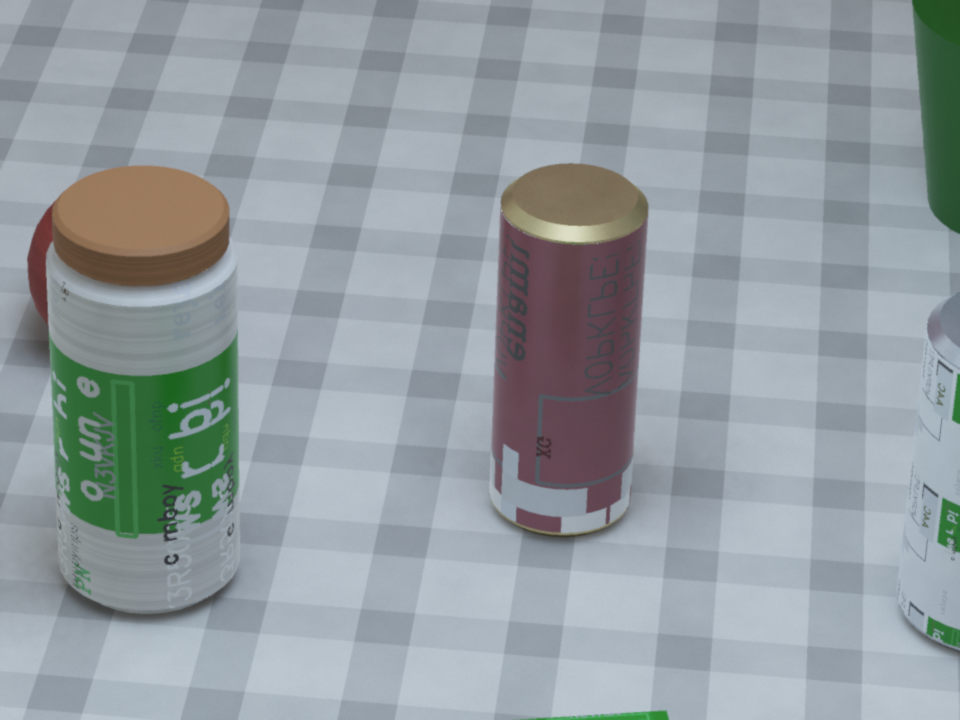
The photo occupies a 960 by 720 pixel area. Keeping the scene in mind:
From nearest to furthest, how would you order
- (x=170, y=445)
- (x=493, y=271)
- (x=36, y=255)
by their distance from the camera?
(x=170, y=445) < (x=36, y=255) < (x=493, y=271)

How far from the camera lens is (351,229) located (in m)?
1.517

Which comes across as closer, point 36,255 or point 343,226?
point 36,255

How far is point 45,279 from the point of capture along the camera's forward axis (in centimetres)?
139.3

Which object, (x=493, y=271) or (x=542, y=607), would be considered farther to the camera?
(x=493, y=271)

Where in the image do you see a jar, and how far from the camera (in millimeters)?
(145, 388), 1226 millimeters

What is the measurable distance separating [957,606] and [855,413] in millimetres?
159

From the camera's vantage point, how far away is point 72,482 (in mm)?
1260

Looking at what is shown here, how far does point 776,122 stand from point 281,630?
0.436 m

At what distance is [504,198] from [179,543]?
0.552ft

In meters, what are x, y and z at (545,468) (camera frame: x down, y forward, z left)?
(0.040, 1.312, -0.024)

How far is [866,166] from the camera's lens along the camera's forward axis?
1.576 metres

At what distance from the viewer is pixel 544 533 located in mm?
1328

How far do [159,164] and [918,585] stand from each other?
44.1cm

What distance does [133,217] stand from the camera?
1.218 m

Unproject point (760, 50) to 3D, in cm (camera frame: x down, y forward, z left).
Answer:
(-14.4, 166.5, -13.0)

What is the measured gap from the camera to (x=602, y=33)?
1675 millimetres

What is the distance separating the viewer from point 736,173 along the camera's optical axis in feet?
5.141
